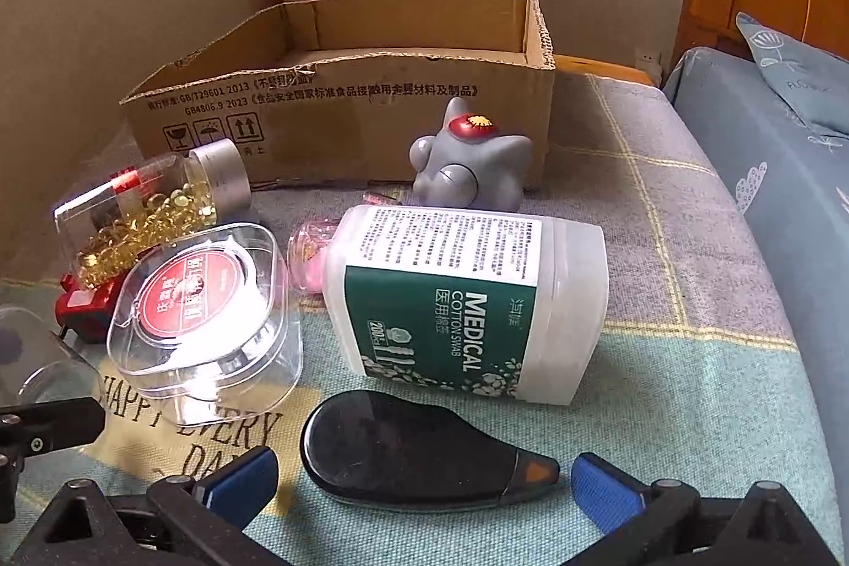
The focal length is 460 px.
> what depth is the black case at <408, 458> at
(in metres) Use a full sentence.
The black case at <408, 458> is at a depth of 0.143 metres.
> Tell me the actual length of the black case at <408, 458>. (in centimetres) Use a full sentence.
The estimated length of the black case at <408, 458> is 8.4 centimetres.
